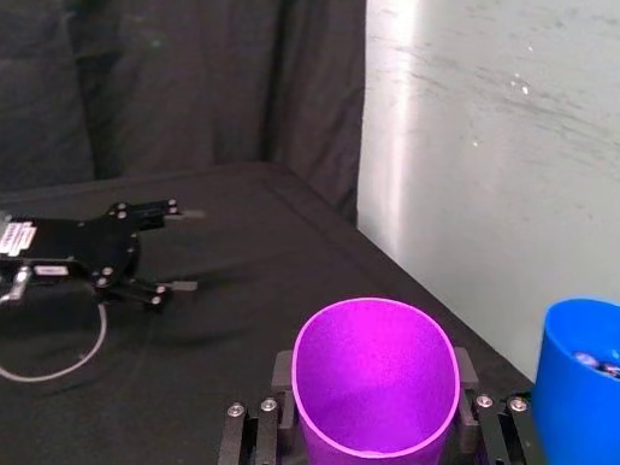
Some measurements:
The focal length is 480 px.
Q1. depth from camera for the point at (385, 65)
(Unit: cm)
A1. 103 centimeters.

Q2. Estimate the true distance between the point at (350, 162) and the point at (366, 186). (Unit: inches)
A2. 12 inches.

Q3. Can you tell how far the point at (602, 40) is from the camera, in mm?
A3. 566 millimeters.

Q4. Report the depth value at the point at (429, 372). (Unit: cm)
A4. 16 centimeters.

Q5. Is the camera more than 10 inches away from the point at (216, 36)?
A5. Yes.

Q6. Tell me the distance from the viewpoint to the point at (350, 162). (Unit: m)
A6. 0.92 meters.

